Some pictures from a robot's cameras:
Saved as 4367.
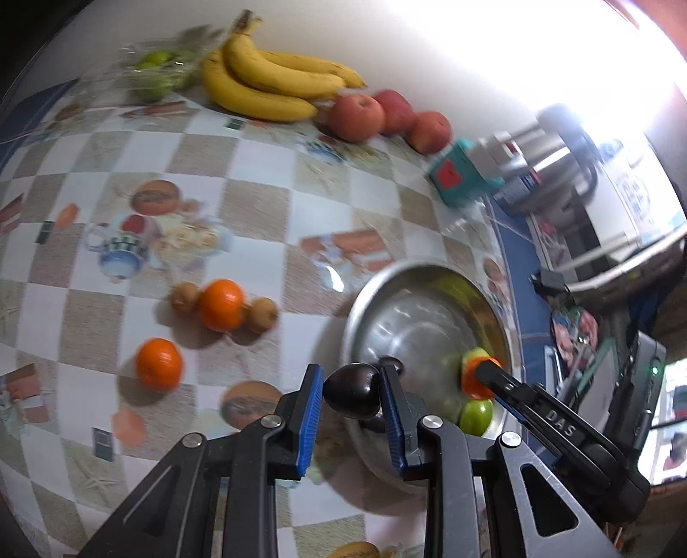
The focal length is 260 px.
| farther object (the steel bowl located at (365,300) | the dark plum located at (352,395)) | steel bowl |
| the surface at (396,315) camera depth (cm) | 25.7 |
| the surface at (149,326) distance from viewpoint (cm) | 15.7 |
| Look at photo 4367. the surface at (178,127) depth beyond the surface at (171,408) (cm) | 5.2 |
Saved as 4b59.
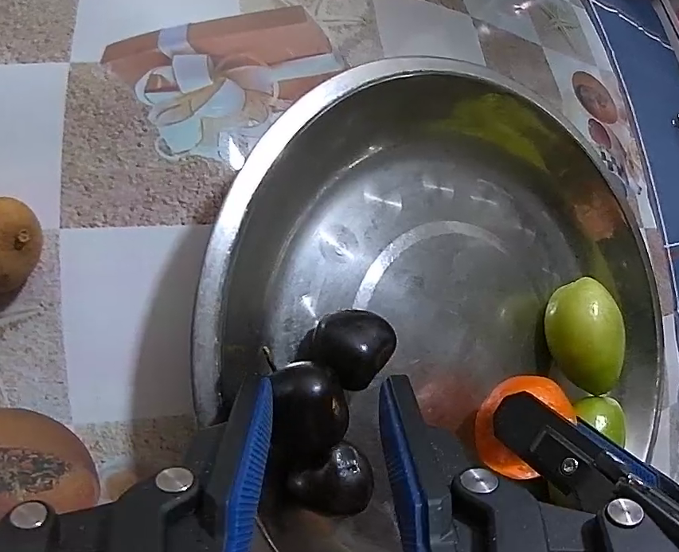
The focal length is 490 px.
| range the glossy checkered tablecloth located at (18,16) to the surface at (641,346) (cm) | 32.3 |
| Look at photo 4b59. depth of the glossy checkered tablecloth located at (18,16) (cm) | 13.4 |
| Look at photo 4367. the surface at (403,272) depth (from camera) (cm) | 23.9 |
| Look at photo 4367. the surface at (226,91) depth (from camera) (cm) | 20.8 |
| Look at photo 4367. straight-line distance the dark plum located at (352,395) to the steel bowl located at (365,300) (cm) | 10.5 |
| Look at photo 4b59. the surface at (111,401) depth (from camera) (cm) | 13.5 |
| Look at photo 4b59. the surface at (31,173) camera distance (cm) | 13.3 |
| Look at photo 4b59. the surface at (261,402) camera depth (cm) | 10.7 |
